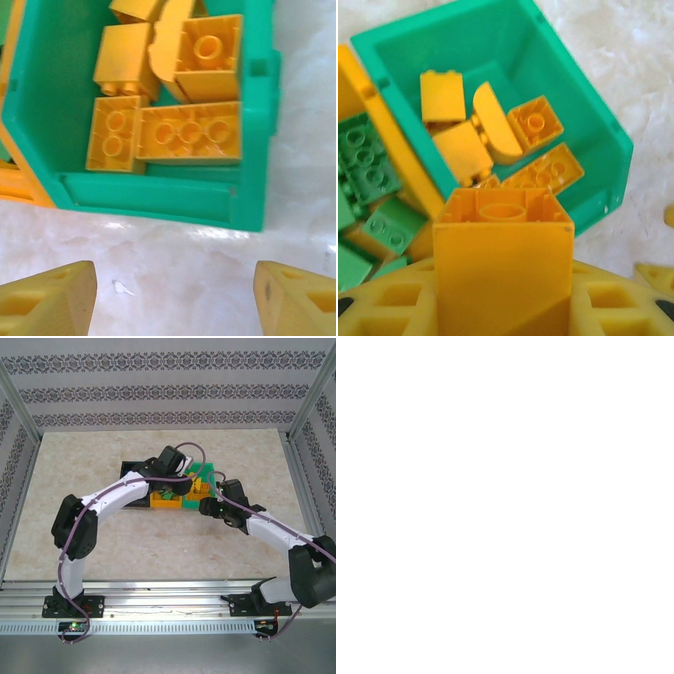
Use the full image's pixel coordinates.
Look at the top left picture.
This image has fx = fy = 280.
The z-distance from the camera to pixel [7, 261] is 22cm.
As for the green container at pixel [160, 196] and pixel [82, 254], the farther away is pixel [82, 254].
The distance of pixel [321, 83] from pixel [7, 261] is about 26cm.
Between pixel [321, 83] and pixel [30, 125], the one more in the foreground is pixel [30, 125].
